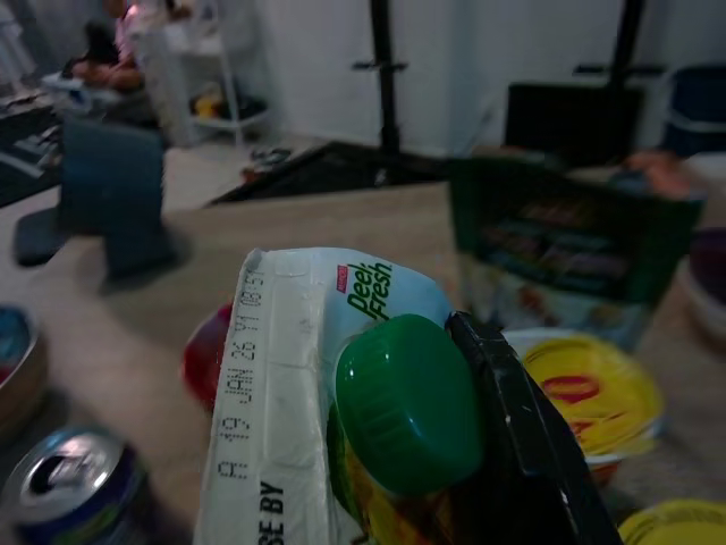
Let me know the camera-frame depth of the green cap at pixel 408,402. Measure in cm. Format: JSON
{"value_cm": 6.4}
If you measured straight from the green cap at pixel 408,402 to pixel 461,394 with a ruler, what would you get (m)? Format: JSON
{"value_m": 0.010}
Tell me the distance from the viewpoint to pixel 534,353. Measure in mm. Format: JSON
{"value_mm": 287}
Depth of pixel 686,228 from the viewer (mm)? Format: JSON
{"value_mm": 262}
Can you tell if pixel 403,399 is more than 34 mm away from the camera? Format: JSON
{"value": true}
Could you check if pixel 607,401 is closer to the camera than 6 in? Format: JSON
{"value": false}
